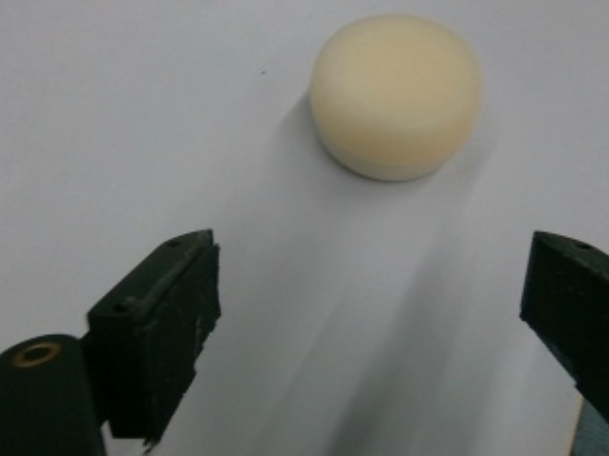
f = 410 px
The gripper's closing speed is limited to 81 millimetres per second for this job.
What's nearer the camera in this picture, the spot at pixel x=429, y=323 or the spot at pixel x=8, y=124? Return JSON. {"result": "spot at pixel x=429, y=323"}
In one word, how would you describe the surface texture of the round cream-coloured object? Smooth
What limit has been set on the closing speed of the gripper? 81 millimetres per second
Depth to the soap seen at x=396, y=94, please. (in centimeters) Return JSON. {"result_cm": 14.4}
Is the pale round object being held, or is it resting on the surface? The pale round object is resting on the surface.
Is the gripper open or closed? It is open.
